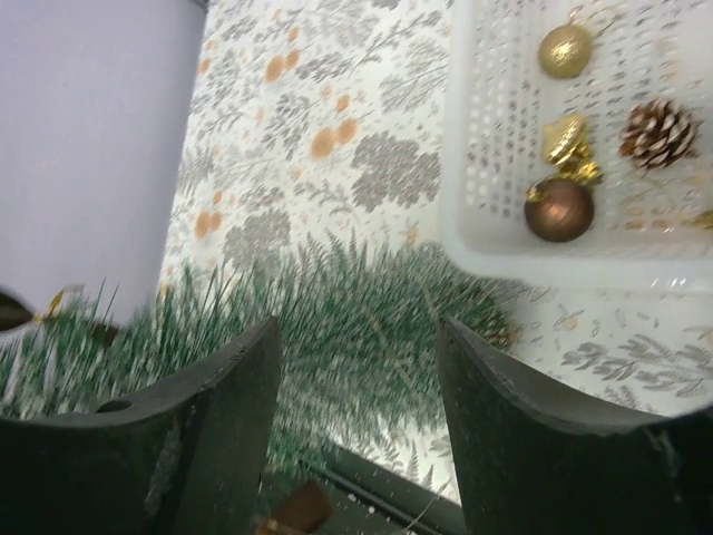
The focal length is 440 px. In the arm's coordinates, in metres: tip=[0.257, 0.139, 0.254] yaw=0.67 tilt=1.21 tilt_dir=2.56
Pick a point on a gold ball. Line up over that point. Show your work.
Gold ball: at (565, 49)
Going straight down, the gripper lands at: (568, 349)
Gap right in the image ~ 0.035 m
Gap up in the image ~ 0.217 m
Image right, in the arm's axes = (cos(yaw), sin(yaw)) = (cos(0.67), sin(0.67)) = (0.784, 0.621)
Image up, in the arm's axes = (-sin(yaw), cos(yaw)) = (-0.621, 0.784)
Move = gap right * image right + gap up * image up = 0.035 * (0.784, 0.621) + 0.217 * (-0.621, 0.784) = (-0.107, 0.192) m
Target = tip + move = (0.257, 0.139) + (-0.107, 0.192) = (0.150, 0.331) m
Distance to move = sqrt((-0.107)**2 + 0.192**2) = 0.220 m
Lined up before the move (within 0.02 m)? 0.220 >= 0.02, so no
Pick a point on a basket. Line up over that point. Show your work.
Basket: at (640, 245)
Going straight down, the gripper lands at: (568, 349)
Gap right in the image ~ 0.056 m
Gap up in the image ~ 0.069 m
Image right, in the arm's axes = (cos(yaw), sin(yaw)) = (cos(0.67), sin(0.67)) = (0.784, 0.621)
Image up, in the arm's axes = (-sin(yaw), cos(yaw)) = (-0.621, 0.784)
Move = gap right * image right + gap up * image up = 0.056 * (0.784, 0.621) + 0.069 * (-0.621, 0.784) = (0.001, 0.089) m
Target = tip + move = (0.257, 0.139) + (0.001, 0.089) = (0.258, 0.228) m
Distance to move = sqrt(0.001**2 + 0.089**2) = 0.089 m
Lined up before the move (within 0.02 m)? 0.089 >= 0.02, so no
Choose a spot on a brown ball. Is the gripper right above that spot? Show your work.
Brown ball: at (558, 205)
Going straight down, the gripper lands at: (568, 349)
Gap right in the image ~ 0.018 m (measured parallel to the ground, though from here the point appears left of the landing spot)
Gap up in the image ~ 0.095 m
Image right, in the arm's axes = (cos(yaw), sin(yaw)) = (cos(0.67), sin(0.67)) = (0.784, 0.621)
Image up, in the arm's axes = (-sin(yaw), cos(yaw)) = (-0.621, 0.784)
Move = gap right * image right + gap up * image up = 0.018 * (0.784, 0.621) + 0.095 * (-0.621, 0.784) = (-0.045, 0.086) m
Target = tip + move = (0.257, 0.139) + (-0.045, 0.086) = (0.212, 0.225) m
Distance to move = sqrt((-0.045)**2 + 0.086**2) = 0.097 m
Lined up (within 0.02 m)? 0.097 >= 0.02, so no
